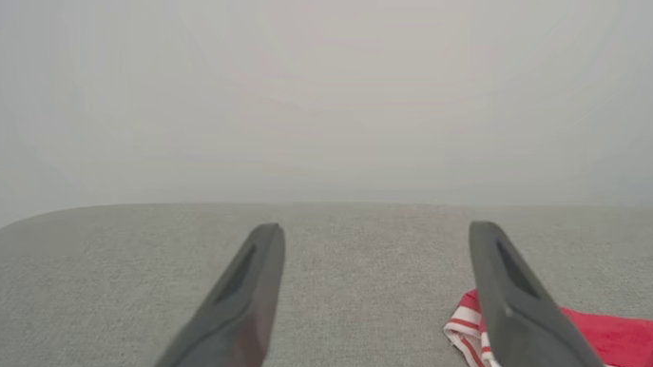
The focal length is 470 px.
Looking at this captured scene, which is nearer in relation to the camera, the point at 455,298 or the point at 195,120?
the point at 455,298

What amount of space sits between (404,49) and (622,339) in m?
0.490

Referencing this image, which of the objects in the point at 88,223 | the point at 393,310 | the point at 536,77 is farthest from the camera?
the point at 536,77

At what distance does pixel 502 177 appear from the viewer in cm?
74.3

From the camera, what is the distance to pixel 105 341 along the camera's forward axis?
12.63 inches

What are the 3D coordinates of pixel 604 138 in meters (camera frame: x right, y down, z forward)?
(0.444, -0.071, 0.700)

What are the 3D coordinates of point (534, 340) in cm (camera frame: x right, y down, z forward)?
(3.3, 2.5, 7.2)

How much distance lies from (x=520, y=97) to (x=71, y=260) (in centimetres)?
60.3

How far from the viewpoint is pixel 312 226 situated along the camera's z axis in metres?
0.448

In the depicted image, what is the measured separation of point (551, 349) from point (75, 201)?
0.863 m

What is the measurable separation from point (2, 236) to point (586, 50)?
75.6cm

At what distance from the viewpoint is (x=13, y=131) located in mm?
764

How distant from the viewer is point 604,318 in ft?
0.968

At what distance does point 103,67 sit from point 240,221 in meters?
0.397

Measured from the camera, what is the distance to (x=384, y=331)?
1.017ft

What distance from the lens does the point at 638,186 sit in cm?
73.4

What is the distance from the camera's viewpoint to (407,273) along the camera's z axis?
0.368 metres

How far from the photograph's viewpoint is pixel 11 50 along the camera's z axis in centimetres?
70.5

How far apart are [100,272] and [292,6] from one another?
0.422 m

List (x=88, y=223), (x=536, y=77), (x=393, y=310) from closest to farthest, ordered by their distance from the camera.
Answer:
(x=393, y=310) → (x=88, y=223) → (x=536, y=77)

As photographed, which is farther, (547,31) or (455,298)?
(547,31)

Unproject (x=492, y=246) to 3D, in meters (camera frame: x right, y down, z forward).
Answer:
(0.034, 0.013, 0.092)
